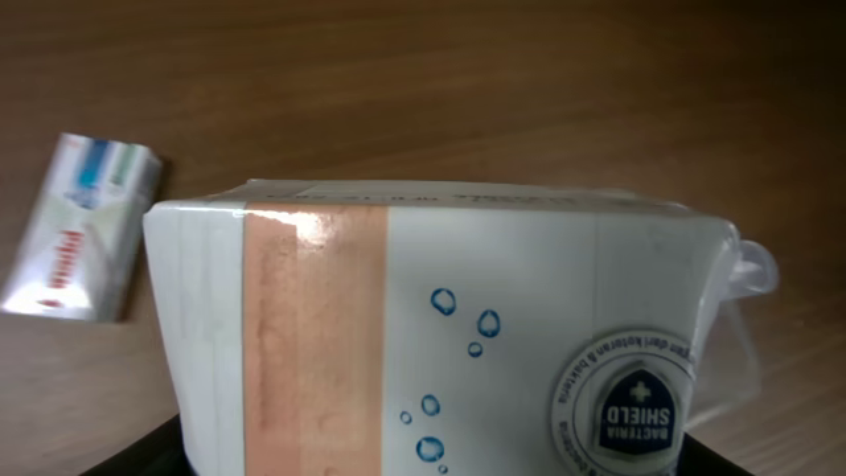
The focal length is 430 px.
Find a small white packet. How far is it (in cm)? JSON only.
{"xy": [79, 226], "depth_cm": 26.9}
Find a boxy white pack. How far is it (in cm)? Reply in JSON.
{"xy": [436, 345], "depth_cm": 6.0}
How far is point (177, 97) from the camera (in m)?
0.33
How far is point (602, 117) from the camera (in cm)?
42.1
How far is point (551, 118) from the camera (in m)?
0.41
